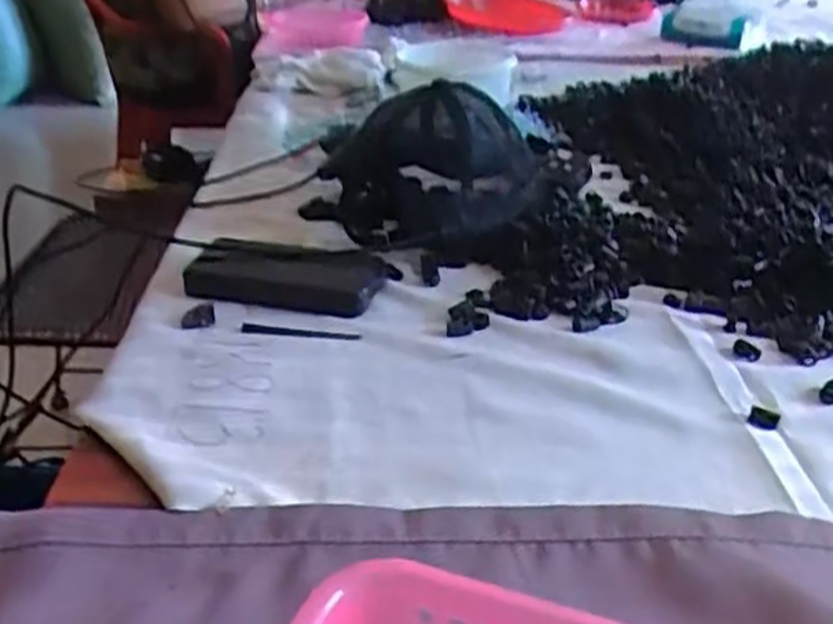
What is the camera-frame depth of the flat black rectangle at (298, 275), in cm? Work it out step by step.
Edges: (185, 268), (380, 288)
True size across the line of sight ≈ 16.7 cm
Size in the image = sqrt((380 - 185)^2 + (288 - 268)^2) = 196 px
Focal length ≈ 890 px
Depth = focal length * true size / size in the image = 890 * 16.7 / 196 = 75.8 cm
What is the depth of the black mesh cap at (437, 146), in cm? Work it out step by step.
Edges: (317, 169), (541, 169)
True size across the line of sight ≈ 21.7 cm
Size in the image = 541 - 317 = 224 px
Depth = focal length * true size / size in the image = 890 * 21.7 / 224 = 86.2 cm
